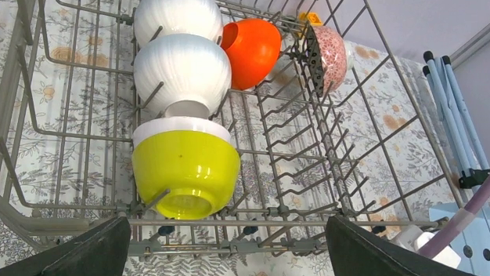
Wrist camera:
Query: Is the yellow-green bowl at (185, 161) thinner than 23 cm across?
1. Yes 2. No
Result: 1
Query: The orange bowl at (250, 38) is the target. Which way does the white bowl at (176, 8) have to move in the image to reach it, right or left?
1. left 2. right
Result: 2
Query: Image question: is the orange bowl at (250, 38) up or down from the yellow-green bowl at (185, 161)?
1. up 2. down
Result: 1
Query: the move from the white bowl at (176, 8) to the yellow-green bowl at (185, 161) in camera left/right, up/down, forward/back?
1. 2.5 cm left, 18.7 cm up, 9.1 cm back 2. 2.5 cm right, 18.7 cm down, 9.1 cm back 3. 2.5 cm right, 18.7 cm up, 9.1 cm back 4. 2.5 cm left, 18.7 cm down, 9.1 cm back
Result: 2
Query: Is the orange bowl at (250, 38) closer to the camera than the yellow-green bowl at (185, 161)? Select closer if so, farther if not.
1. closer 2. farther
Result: 2
